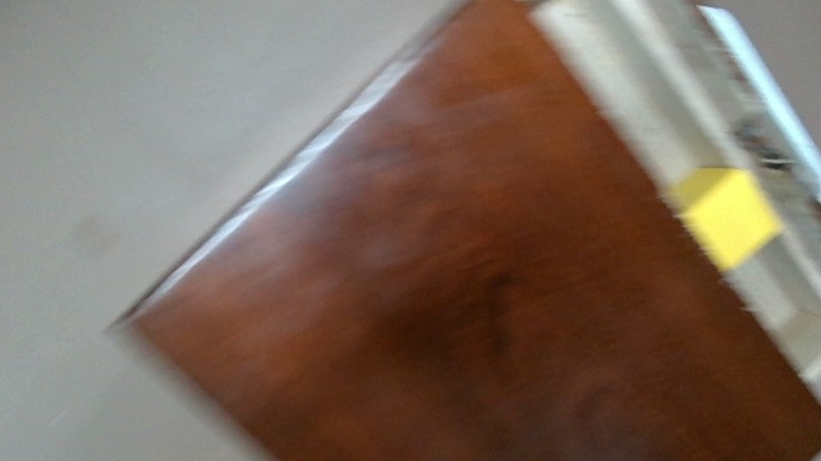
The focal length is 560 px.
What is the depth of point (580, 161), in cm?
28.8
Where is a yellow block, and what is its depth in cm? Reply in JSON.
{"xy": [724, 214], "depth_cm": 34.9}
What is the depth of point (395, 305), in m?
0.291
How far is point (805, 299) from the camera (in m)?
0.391
